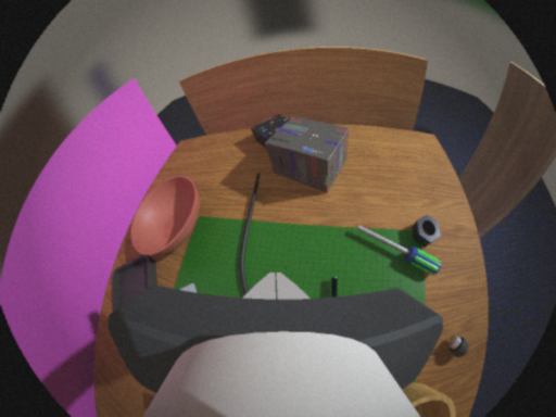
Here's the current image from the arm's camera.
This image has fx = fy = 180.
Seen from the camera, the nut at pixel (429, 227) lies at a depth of 20.4 centimeters.
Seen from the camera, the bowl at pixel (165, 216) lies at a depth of 32.1 centimeters.
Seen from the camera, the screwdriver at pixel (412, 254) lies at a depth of 18.2 centimeters.
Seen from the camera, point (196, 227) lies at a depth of 29.7 centimeters.
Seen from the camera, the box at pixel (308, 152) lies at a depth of 24.0 centimeters.
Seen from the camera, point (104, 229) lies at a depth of 30.6 centimeters.
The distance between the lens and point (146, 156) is 42.4 centimeters.
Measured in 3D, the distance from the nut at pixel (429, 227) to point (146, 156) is 67.4 centimeters.
